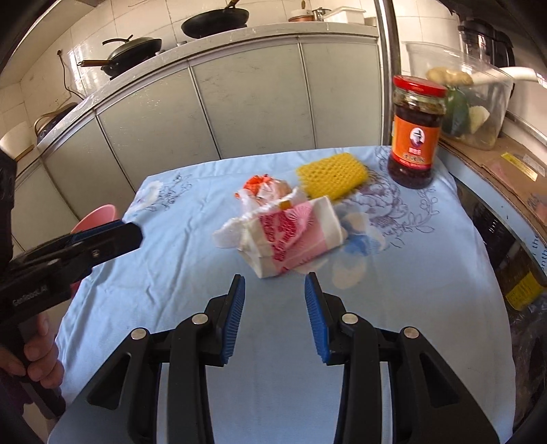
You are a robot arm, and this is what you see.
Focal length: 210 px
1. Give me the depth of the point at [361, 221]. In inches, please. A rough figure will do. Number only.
8
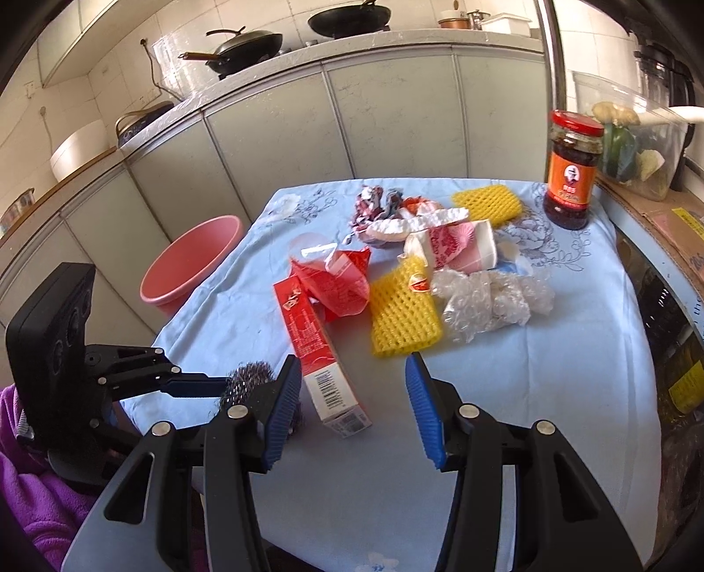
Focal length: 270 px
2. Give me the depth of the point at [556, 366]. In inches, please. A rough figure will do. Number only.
6
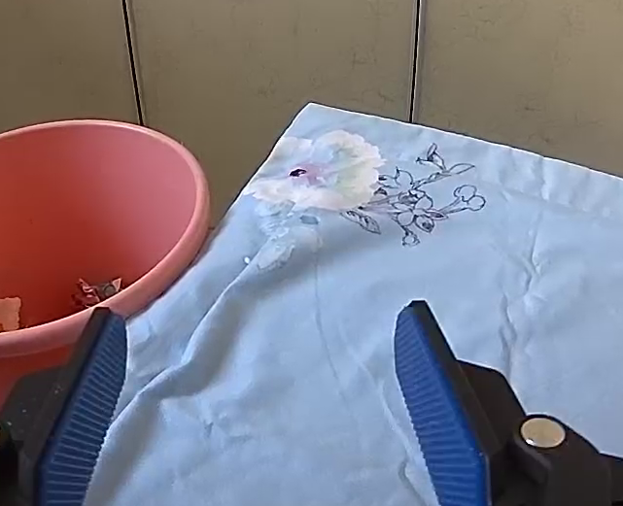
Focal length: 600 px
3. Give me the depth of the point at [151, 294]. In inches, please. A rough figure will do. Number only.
11
